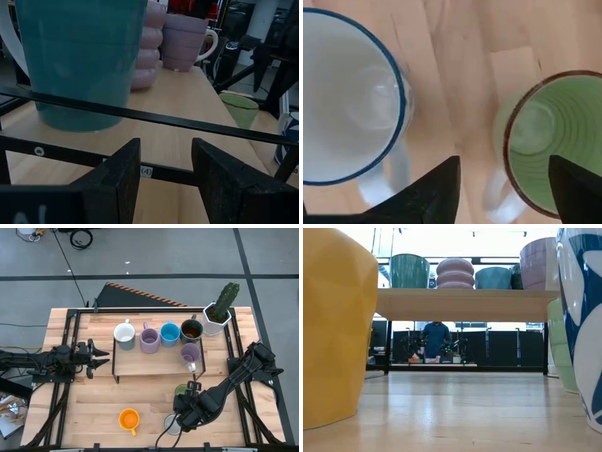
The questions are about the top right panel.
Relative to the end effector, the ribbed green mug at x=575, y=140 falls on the right.
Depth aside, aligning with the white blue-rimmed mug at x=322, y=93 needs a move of 5.1 in to the left and 0.6 in up.
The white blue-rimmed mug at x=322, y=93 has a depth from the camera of 6.8 in.
